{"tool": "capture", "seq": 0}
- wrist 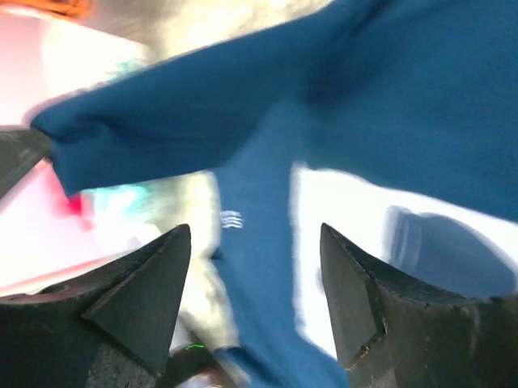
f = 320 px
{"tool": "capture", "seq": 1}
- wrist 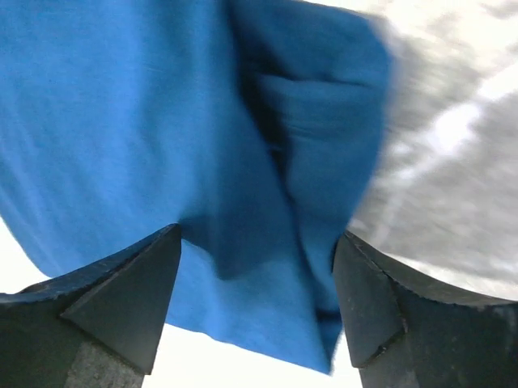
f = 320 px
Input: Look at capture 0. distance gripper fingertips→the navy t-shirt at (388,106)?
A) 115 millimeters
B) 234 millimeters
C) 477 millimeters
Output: A
